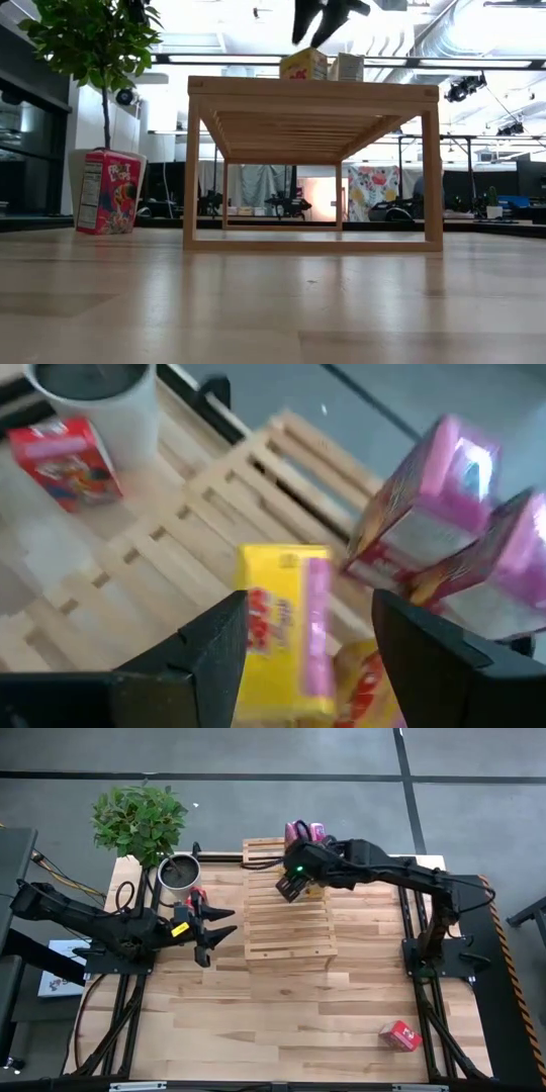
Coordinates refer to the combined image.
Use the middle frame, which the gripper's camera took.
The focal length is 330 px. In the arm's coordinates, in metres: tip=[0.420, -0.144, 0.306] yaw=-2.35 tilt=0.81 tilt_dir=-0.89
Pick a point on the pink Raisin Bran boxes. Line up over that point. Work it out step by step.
Pink Raisin Bran boxes: at (428, 506)
Going straight down, the gripper lands at: (296, 627)
Offset right in the image ≈ 0.065 m
Offset up in the image ≈ 0.060 m
Image right, in the arm's axes = (cos(yaw), sin(yaw)) = (cos(-2.35), sin(-2.35)) = (-0.703, -0.711)
Image up, in the arm's axes = (-sin(yaw), cos(yaw)) = (0.711, -0.703)
Move = offset right · image right + offset up · image up = 0.065 · (-0.703, -0.711) + 0.060 · (0.711, -0.703) = (-0.003, -0.088) m
Goal = tip + move = (0.420, -0.144) + (-0.003, -0.088) = (0.417, -0.232) m
Distance to move = √((-0.003)² + (-0.088)²) = 0.088 m
Lined up before the move (within 0.02 m)? 0.088 ≥ 0.02, so no
